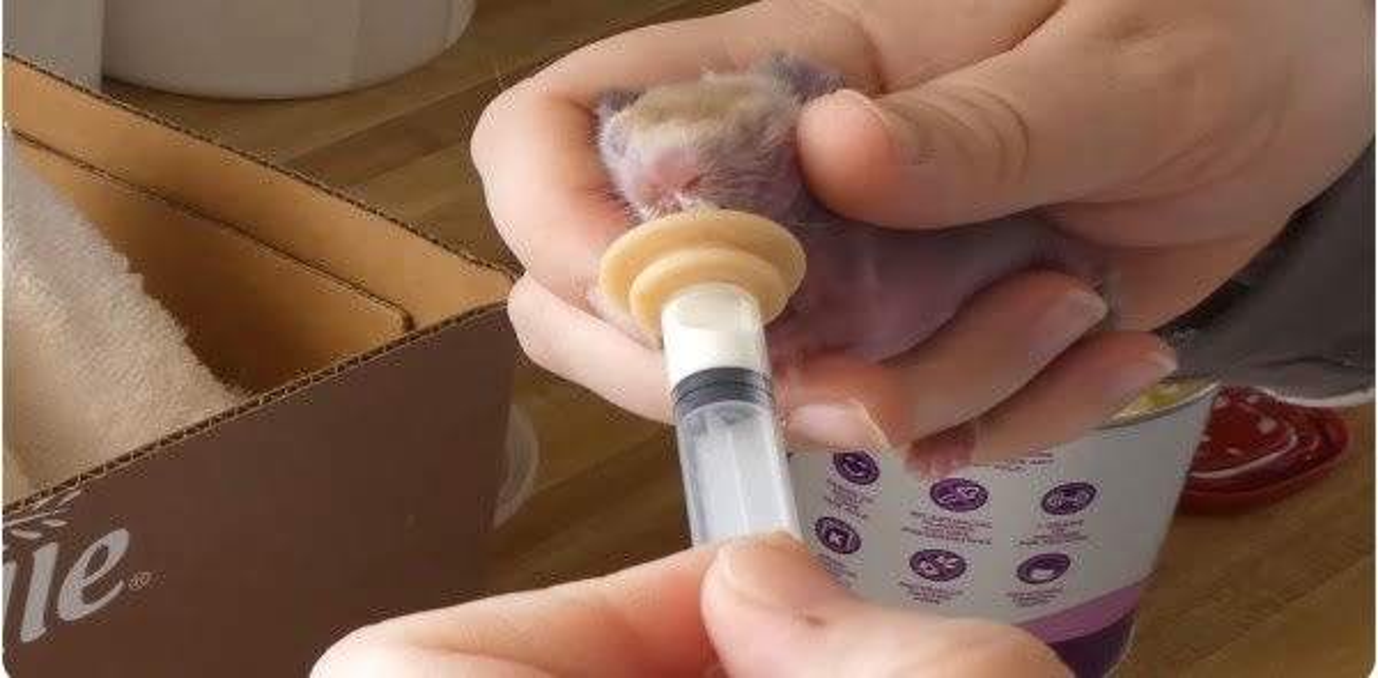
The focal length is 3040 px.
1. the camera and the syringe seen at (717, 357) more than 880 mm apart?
no
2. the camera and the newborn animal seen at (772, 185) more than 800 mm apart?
no
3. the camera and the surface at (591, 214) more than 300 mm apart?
yes
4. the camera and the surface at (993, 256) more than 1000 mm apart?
no
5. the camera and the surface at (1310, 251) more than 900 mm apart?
no
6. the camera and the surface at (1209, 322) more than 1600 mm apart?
no
